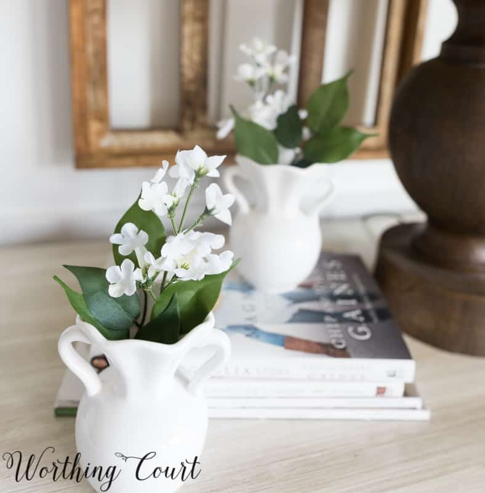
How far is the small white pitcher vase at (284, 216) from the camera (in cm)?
68.1
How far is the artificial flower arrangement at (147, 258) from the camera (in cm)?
42.6
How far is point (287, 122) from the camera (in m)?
0.695
